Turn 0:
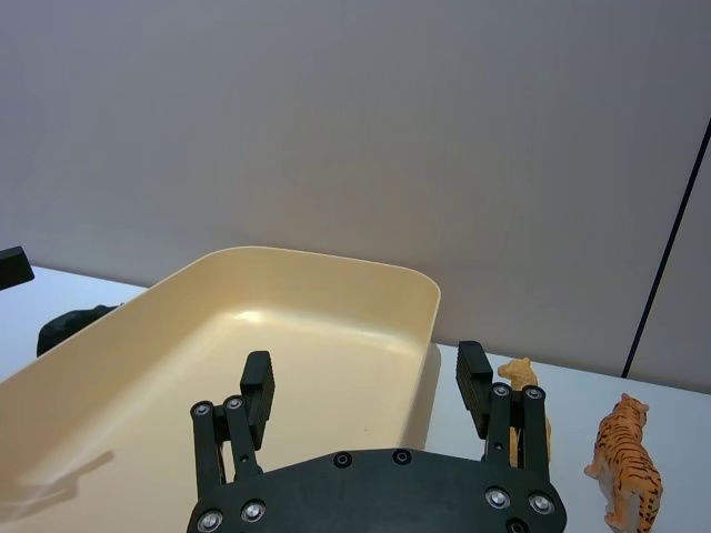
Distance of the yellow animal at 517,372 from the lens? 33 centimeters
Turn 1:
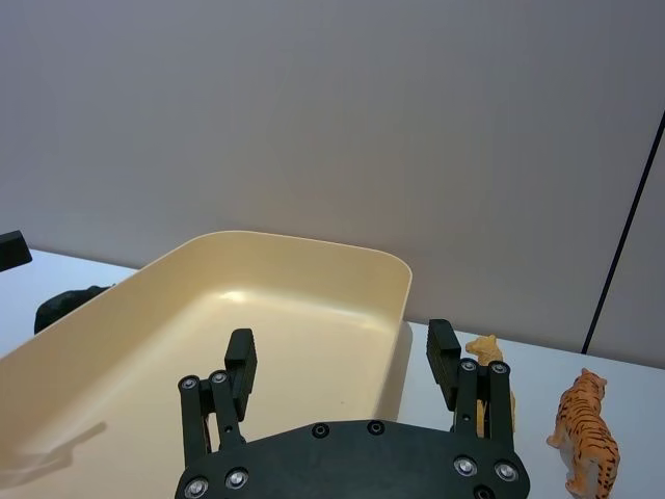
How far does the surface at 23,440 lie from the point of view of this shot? 31 centimeters
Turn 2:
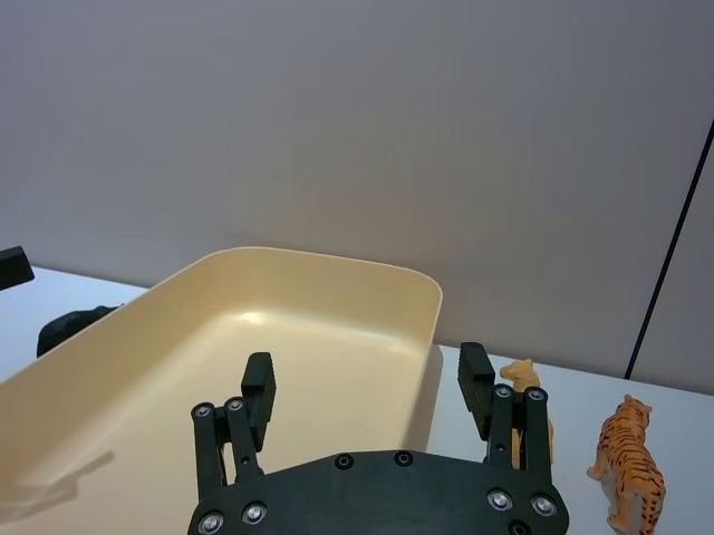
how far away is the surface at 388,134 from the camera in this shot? 41 centimeters
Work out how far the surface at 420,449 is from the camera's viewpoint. 35 centimeters
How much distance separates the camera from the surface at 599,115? 36 centimeters
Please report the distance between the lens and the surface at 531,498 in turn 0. 10 centimeters
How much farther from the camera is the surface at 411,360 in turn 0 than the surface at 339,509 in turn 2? 33 centimeters
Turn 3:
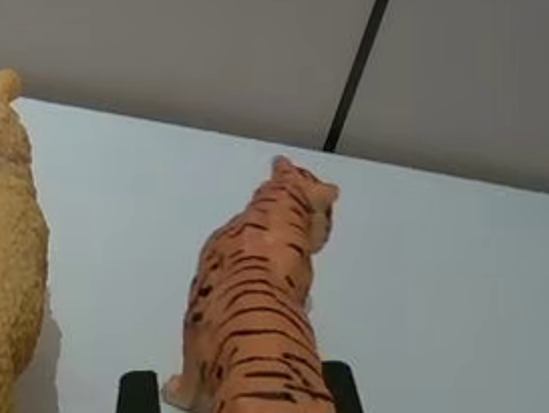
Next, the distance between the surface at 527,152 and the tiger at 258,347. 21 centimeters
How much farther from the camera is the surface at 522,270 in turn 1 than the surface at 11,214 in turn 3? 27 centimeters
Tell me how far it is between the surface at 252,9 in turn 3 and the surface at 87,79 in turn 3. 7 centimeters
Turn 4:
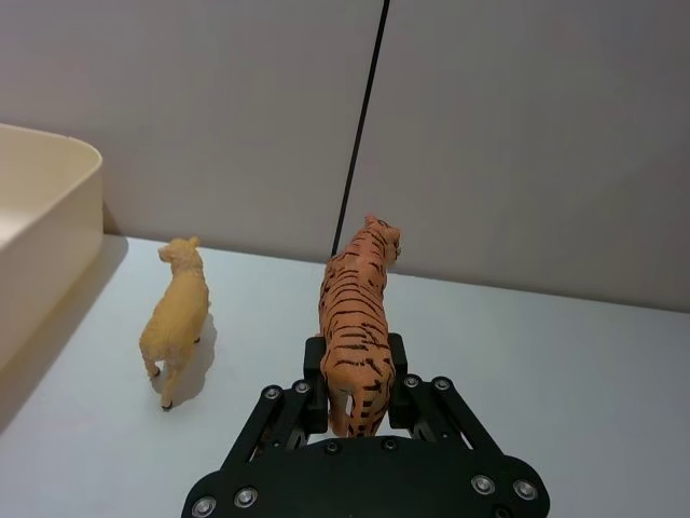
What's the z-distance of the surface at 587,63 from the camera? 34 centimeters
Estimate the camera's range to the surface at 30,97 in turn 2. 50 centimeters
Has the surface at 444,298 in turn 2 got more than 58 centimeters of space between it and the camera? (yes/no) No
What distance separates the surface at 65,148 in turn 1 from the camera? 52 centimeters
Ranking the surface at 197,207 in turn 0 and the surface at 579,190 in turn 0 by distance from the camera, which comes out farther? The surface at 197,207 in turn 0
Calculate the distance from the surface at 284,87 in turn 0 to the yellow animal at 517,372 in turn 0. 33 centimeters
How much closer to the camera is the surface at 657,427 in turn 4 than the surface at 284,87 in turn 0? 9 centimeters
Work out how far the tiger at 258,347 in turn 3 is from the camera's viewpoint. 16 centimeters
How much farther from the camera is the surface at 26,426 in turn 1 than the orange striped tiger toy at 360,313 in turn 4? 15 centimeters
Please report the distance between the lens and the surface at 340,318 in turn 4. 16 centimeters
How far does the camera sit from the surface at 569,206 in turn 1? 38 centimeters
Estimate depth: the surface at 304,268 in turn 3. 18 centimeters
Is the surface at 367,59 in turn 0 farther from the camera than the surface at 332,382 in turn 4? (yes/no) Yes
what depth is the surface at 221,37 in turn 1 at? 41 centimeters
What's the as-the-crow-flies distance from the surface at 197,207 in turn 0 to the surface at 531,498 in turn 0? 47 centimeters
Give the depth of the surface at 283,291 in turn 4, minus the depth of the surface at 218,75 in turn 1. -6 centimeters
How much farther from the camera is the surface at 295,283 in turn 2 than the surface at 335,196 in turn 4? 8 centimeters
